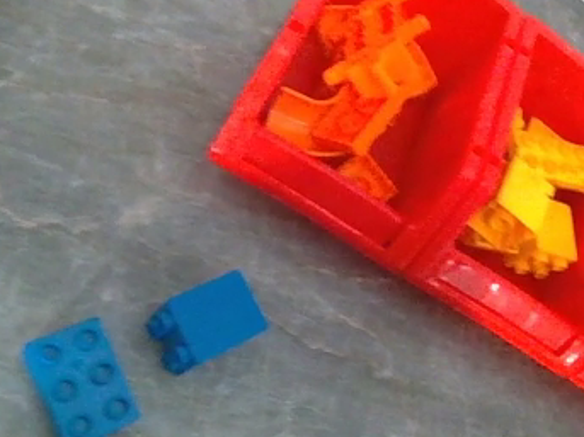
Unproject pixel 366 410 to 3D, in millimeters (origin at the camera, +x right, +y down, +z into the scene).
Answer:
(39, 101, 349)

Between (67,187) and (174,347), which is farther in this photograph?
(67,187)

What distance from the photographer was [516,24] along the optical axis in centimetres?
39.8

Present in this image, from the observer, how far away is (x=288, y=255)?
36.4 centimetres

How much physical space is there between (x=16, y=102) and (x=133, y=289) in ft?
0.359

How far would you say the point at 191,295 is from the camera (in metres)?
0.300

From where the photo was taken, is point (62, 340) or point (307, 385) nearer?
point (62, 340)

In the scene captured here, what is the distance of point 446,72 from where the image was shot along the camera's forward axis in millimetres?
438

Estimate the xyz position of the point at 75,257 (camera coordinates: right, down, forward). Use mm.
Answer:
(-101, 18, 317)

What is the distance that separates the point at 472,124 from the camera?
35.4 centimetres

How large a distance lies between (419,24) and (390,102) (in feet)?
0.144

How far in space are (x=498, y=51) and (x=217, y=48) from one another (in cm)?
16.4

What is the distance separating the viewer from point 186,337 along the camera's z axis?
29.2 cm

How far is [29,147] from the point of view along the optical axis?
1.074 ft

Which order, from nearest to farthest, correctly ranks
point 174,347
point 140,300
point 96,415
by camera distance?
1. point 96,415
2. point 174,347
3. point 140,300

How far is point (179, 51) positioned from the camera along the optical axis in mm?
385

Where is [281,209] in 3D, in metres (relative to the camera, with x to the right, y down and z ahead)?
(-0.005, -0.005, 0.373)

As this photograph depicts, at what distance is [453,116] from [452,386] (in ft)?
0.510

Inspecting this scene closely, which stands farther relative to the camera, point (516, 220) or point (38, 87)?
point (516, 220)

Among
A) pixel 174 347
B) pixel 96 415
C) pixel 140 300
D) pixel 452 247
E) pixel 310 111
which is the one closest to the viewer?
pixel 96 415

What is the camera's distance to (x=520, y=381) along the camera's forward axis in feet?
1.308

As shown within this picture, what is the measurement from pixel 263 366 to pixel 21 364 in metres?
0.112

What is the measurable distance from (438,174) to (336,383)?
124 mm
